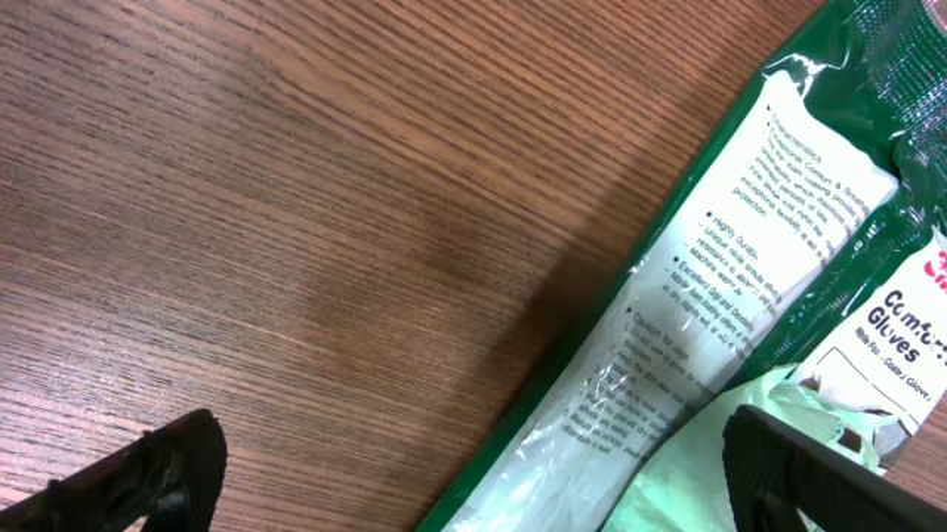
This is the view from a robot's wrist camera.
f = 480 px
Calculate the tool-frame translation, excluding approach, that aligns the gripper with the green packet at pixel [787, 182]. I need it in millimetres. It's 95 mm right and 32 mm up in the gripper's frame.
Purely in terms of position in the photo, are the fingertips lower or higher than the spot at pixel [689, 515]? The fingertips are higher in the photo.
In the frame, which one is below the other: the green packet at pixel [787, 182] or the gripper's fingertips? The gripper's fingertips appear below the green packet at pixel [787, 182] in the frame.
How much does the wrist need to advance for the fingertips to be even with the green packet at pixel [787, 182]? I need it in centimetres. Still 7.1 cm.
